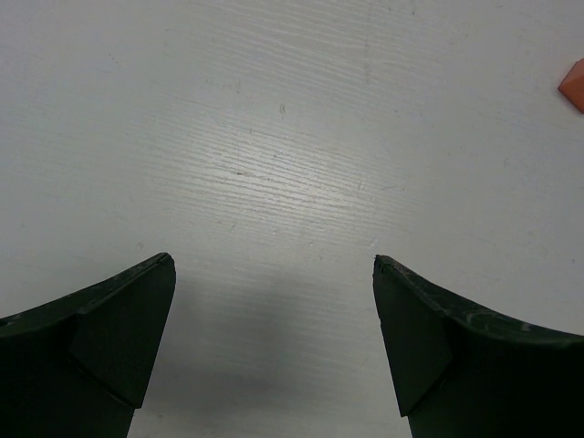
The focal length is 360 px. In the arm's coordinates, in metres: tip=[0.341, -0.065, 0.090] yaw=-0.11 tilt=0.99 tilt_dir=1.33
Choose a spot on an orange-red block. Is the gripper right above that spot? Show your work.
Orange-red block: at (568, 87)
Where the gripper would land: (253, 260)
Gap right in the picture: about 0.229 m
Gap up in the picture: about 0.127 m
Picture right, in the arm's axes = (cos(yaw), sin(yaw)) = (cos(-0.11), sin(-0.11)) = (0.994, -0.110)
Picture up, in the arm's axes = (-sin(yaw), cos(yaw)) = (0.110, 0.994)
Move = gap right * picture right + gap up * picture up = 0.229 * (0.994, -0.110) + 0.127 * (0.110, 0.994) = (0.242, 0.101) m
Target = tip + move = (0.341, -0.065) + (0.242, 0.101) = (0.583, 0.036) m
Length of the move = sqrt(0.242^2 + 0.101^2) = 0.262 m
Lined up (within 0.02 m)? 0.262 >= 0.02, so no
